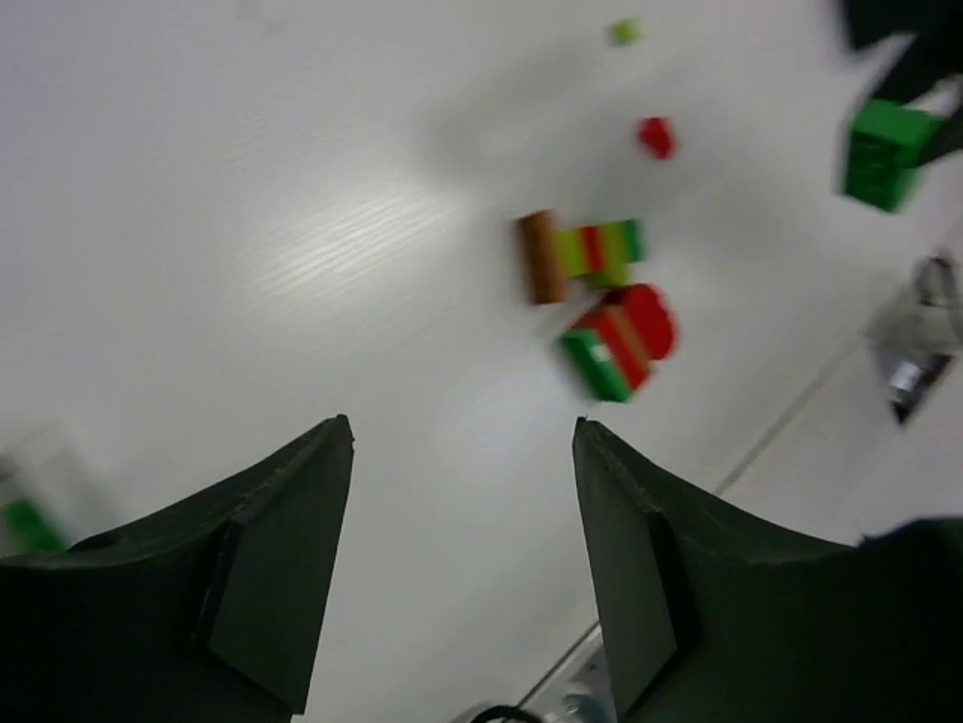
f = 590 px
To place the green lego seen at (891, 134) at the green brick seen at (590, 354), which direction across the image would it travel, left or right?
Left
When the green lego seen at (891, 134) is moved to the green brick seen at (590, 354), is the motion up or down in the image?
Down
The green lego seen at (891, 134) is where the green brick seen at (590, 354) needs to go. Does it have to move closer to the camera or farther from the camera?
Closer
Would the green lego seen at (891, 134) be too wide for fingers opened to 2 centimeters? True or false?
True
